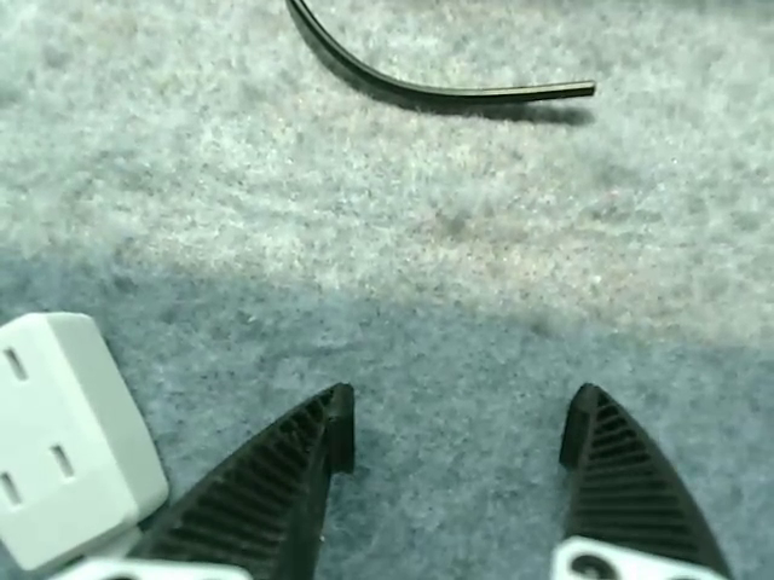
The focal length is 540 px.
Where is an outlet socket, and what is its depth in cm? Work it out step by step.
Pixel: (61, 429)
Opposite edges: (84, 314), (84, 552)
Size in the image = 552 - 314 = 238 px
Actual size: about 5.1 cm
Distance from the camera = focal length * actual size / size in the image = 540 * 5.1 / 238 = 11.6 cm
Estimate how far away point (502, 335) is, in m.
0.132
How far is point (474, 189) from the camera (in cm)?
13.9
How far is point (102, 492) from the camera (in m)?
0.112
